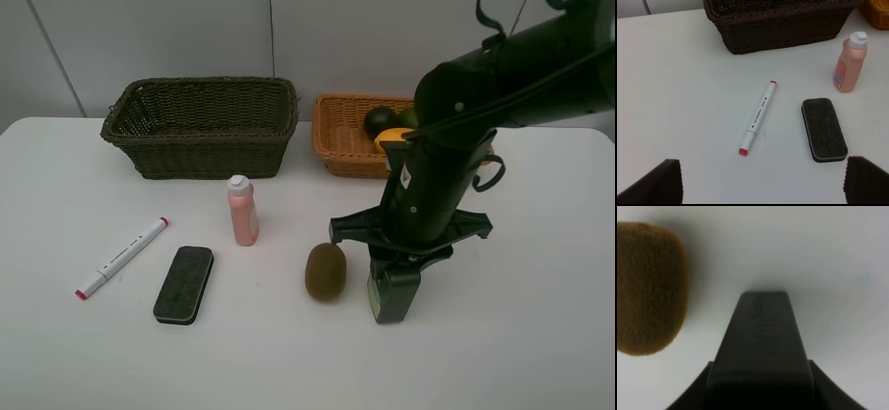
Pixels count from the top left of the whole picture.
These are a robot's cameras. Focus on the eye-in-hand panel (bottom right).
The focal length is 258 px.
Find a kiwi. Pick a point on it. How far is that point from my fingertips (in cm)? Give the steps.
Where the fingertips would meet: pixel (759, 373), depth ~ 12.0 cm
Kiwi: pixel (647, 286), depth ~ 13.2 cm
Forward = object depth - fingertip depth = 13.2 - 12.0 = 1.2 cm
Right of the fingertips ~ -5.7 cm
Down from the fingertips ~ -4.1 cm
Distance = sqrt(forward**2 + right**2 + down**2) = sqrt(1.2**2 + (-5.7)**2 + (-4.1)**2) = 7.1 cm
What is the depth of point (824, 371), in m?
0.204
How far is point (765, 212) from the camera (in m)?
0.171
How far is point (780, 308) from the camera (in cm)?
14.6
